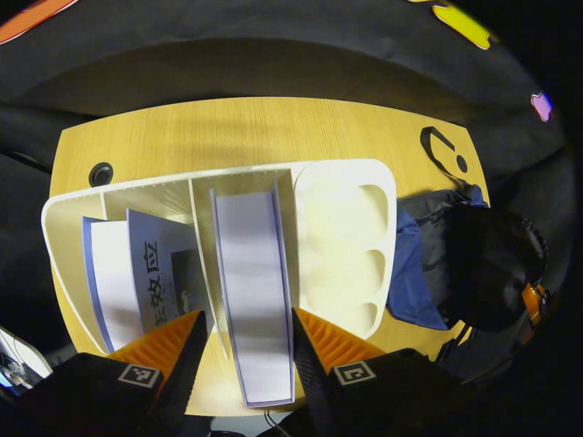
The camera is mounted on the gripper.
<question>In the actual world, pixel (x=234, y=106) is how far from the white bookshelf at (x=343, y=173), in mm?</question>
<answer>287</answer>
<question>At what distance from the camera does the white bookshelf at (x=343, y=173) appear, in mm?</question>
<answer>190</answer>
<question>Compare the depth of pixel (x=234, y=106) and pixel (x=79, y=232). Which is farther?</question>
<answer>pixel (x=234, y=106)</answer>
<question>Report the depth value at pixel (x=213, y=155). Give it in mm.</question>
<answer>341</answer>
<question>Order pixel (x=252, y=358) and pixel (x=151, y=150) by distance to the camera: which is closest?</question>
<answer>pixel (x=252, y=358)</answer>
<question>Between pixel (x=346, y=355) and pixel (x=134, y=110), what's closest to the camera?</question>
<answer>pixel (x=346, y=355)</answer>
